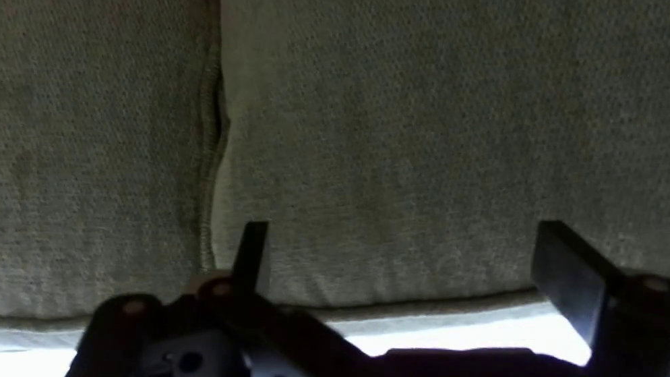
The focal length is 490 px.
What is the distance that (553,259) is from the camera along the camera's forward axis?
15.2 centimetres

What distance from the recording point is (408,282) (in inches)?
10.01

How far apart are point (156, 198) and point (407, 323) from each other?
0.161m

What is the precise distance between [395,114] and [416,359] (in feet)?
0.577

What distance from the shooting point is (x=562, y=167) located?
233 millimetres

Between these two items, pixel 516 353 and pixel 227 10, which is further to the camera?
pixel 227 10

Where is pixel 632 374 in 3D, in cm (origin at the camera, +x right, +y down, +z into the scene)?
(4.8, 3.0, 8.3)

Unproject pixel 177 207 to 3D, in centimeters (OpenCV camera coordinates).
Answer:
(-9.5, 1.1, 29.6)

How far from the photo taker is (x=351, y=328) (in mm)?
270

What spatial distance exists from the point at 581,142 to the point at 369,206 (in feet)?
0.337

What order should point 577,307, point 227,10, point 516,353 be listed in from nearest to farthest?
point 516,353, point 577,307, point 227,10

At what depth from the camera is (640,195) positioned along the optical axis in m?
0.227

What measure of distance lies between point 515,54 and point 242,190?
0.522 feet

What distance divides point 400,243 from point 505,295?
56mm

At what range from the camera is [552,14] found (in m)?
0.235

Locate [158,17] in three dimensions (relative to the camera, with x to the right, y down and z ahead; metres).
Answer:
(-0.112, -0.109, 0.306)

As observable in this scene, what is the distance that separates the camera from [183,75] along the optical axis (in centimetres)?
31.0

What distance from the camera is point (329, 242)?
0.263 m

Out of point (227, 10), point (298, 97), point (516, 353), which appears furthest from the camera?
point (227, 10)

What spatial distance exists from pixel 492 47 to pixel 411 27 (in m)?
0.042

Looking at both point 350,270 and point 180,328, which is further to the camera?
point 350,270

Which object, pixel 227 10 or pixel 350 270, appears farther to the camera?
pixel 227 10

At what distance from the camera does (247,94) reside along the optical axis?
291 mm
